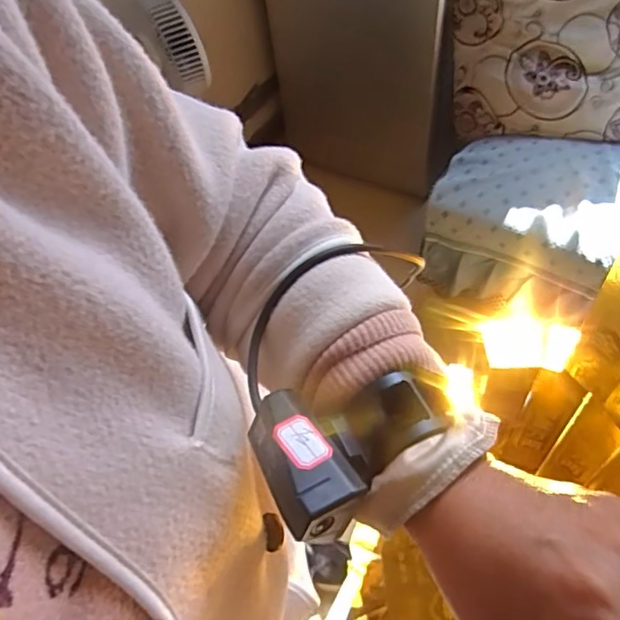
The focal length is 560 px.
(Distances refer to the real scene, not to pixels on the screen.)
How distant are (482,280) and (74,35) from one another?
125.7 centimetres

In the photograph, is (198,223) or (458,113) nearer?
(198,223)

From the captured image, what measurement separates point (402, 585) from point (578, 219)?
100.5 cm

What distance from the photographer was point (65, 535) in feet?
0.652

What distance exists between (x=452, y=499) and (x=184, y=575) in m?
0.119

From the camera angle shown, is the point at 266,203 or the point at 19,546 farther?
the point at 266,203

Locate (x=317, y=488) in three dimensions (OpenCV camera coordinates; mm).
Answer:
(5, 76, 238)

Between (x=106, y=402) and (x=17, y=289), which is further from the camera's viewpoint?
(x=106, y=402)

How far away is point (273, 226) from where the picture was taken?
31.6cm

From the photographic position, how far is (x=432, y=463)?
9.43 inches

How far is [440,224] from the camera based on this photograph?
1.357 meters

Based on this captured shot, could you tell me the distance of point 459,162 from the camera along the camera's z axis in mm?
1361

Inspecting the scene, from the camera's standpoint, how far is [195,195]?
27.3cm

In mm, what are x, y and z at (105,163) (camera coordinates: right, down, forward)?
(-73, -54, 219)

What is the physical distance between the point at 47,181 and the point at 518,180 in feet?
4.057

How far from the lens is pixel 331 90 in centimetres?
178.9

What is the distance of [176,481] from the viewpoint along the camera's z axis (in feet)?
0.777

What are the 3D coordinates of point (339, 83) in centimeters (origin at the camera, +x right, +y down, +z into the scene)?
(10.9, -71.2, 176.1)

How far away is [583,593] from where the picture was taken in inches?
7.02

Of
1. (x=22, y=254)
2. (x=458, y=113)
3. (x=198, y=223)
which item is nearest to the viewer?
(x=22, y=254)

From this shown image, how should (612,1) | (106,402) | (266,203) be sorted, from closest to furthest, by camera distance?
(106,402) → (266,203) → (612,1)

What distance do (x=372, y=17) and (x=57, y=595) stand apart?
5.374 ft

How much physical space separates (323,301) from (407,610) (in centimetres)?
40.5
